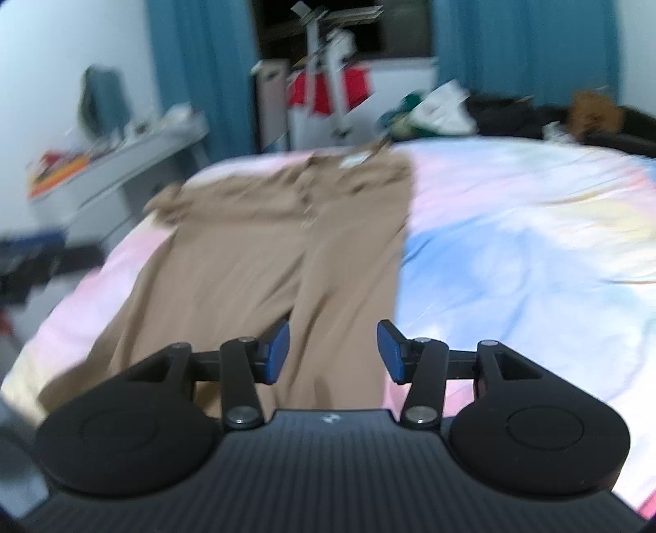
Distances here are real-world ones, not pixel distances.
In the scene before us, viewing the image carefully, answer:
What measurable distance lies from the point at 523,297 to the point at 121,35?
2.40 metres

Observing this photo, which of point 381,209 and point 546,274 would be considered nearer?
point 546,274

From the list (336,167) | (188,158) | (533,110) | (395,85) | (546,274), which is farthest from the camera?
(188,158)

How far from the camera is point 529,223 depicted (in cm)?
38.0

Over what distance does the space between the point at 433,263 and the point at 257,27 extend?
2.11m

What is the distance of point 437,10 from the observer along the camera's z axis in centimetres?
114.0

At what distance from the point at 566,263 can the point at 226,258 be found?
45.2cm

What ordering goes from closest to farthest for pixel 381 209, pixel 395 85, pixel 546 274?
pixel 546 274 < pixel 381 209 < pixel 395 85

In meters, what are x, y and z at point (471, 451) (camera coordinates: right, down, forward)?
(0.026, 0.037, 0.044)

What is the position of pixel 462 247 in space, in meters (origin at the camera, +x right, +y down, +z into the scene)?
(0.162, -0.011, 0.357)

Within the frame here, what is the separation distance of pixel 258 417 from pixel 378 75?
6.088ft

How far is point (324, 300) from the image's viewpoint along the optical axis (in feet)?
1.01

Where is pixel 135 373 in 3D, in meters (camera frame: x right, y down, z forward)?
(-0.055, 0.033, 0.067)

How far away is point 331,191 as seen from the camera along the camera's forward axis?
48.2cm

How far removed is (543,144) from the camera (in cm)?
60.8

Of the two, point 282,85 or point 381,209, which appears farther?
point 282,85

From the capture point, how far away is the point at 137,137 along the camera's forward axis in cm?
145.8

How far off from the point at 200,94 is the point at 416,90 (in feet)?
4.66

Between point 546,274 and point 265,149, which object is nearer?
point 546,274

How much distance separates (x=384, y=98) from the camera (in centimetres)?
160.2

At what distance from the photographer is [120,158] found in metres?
1.12

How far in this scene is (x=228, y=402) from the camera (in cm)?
6.1

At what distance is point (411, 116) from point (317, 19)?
599 mm
